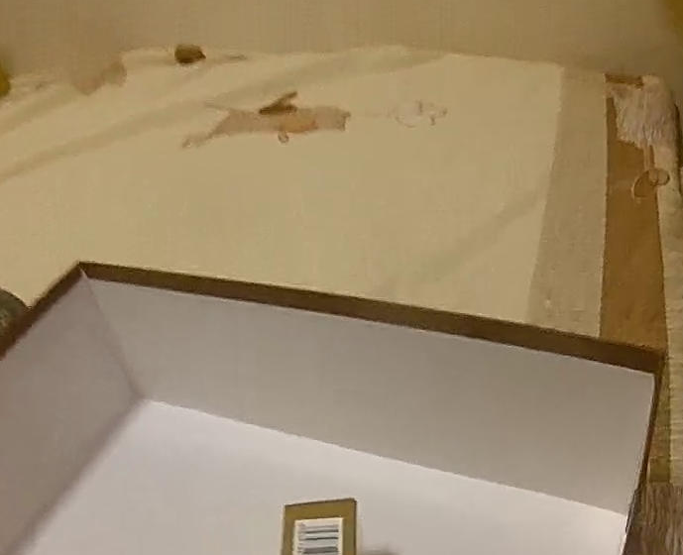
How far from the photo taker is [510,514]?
15.05 inches

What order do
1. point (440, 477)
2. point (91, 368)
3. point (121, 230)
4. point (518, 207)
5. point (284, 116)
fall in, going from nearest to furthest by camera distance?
point (440, 477), point (91, 368), point (518, 207), point (121, 230), point (284, 116)

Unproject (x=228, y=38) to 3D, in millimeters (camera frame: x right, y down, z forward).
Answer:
(-165, -371, 1088)

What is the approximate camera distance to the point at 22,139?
3.219 ft

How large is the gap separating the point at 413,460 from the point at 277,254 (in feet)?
0.90

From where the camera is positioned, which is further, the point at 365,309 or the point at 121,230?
the point at 121,230

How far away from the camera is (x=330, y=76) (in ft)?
3.15

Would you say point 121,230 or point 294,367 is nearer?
point 294,367

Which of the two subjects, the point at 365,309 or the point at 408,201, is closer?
the point at 365,309

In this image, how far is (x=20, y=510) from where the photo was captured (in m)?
0.41

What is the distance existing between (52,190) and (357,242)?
1.349ft

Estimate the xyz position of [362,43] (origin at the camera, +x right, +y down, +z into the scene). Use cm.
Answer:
(3.3, -33.4, 101.7)

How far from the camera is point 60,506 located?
0.43m

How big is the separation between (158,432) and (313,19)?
73.3 centimetres

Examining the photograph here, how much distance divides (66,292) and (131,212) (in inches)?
12.92

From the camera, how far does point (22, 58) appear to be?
1233 mm

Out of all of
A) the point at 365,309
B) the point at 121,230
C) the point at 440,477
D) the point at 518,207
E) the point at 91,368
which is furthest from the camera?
the point at 121,230

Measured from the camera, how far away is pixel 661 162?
64.9cm

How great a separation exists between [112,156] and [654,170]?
24.21 inches

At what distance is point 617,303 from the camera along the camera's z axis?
516mm

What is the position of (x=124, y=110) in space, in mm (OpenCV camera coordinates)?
(-294, -240, 984)

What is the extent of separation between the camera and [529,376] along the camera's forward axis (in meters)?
0.34

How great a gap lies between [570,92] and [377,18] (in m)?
0.30
